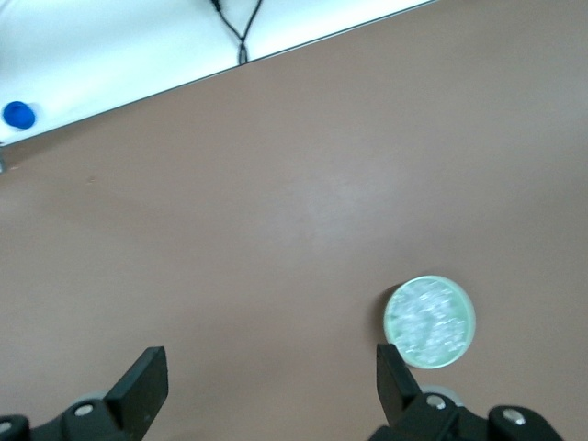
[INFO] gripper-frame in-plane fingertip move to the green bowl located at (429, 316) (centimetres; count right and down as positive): 21.7, 12.6
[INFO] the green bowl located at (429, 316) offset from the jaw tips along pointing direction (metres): 0.359
